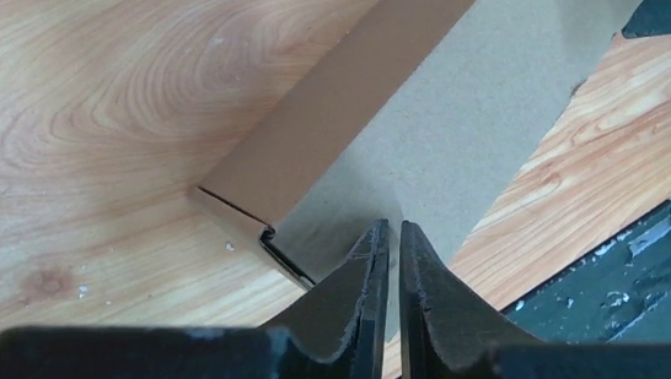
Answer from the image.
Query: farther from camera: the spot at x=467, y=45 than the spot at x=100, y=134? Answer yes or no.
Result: No
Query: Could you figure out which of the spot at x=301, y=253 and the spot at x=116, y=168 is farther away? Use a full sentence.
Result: Between the spot at x=301, y=253 and the spot at x=116, y=168, the greater distance from the camera belongs to the spot at x=116, y=168.
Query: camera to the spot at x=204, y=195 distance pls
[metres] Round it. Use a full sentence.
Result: From the viewpoint of this photo, the spot at x=204, y=195 is 0.20m away.
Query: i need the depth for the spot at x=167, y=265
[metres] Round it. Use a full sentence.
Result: In this image, the depth of the spot at x=167, y=265 is roughly 0.22m.
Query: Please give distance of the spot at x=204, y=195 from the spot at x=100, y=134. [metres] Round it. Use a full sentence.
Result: The actual distance between the spot at x=204, y=195 and the spot at x=100, y=134 is close to 0.04m.
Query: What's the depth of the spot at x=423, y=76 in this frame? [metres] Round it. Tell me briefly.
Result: The spot at x=423, y=76 lies at roughly 0.15m from the camera.
